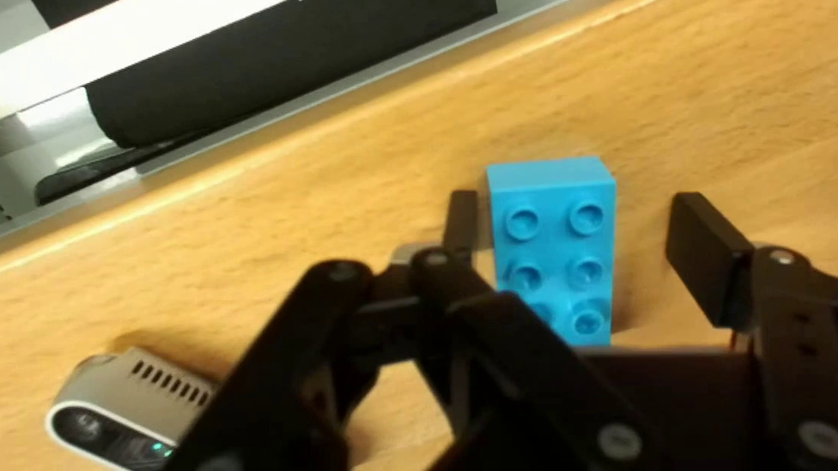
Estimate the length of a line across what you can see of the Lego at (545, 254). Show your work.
Actual span ≈ 3.3 cm
Endpoints: (494, 259), (613, 249)
Span in the image = √((613 - 494)² + (259 - 249)²) = 119 px
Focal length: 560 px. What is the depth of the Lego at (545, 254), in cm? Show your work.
Distance from the camera = focal length · actual span / span in the image = 560 · 3.3 / 119 = 15.5 cm
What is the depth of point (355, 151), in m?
0.17
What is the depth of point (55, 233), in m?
0.17
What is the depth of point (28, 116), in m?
0.28
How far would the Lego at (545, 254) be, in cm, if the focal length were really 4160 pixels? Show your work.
Distance from the camera = focal length · actual span / span in the image = 4160 · 3.3 / 119 = 115.4 cm
